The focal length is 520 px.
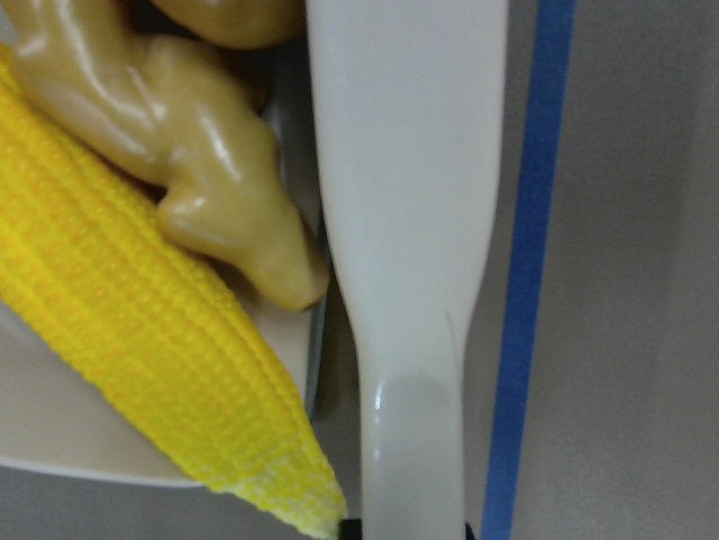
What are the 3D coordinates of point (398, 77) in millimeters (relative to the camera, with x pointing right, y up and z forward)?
(7, 37, 102)

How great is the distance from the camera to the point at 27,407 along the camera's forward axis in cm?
15.3

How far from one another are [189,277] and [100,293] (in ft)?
0.07

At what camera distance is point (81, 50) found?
4.39 inches

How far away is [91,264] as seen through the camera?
0.12 m

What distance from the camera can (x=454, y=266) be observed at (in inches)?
4.34

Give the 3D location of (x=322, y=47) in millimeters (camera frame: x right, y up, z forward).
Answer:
(-7, 42, 100)

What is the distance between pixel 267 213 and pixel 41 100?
5.7 centimetres

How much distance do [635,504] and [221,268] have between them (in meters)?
0.15

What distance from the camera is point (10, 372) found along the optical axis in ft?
0.53

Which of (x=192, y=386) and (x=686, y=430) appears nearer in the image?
(x=192, y=386)

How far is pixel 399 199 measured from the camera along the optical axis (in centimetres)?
10.6

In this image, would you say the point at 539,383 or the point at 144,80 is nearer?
the point at 144,80

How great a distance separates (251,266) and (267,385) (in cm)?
3.0

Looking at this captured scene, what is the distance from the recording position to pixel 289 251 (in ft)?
0.41

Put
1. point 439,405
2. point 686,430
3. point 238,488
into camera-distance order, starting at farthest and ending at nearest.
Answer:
point 686,430, point 238,488, point 439,405

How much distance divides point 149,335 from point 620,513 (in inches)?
6.22

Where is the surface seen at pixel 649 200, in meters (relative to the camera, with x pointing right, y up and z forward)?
(0.083, 0.019, 0.149)

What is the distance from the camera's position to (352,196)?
0.11 meters

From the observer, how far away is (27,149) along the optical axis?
0.12 meters

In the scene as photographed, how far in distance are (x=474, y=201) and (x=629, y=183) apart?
0.221ft

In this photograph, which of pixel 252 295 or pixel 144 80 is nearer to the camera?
pixel 144 80

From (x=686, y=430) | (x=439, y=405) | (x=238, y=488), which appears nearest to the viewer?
(x=439, y=405)
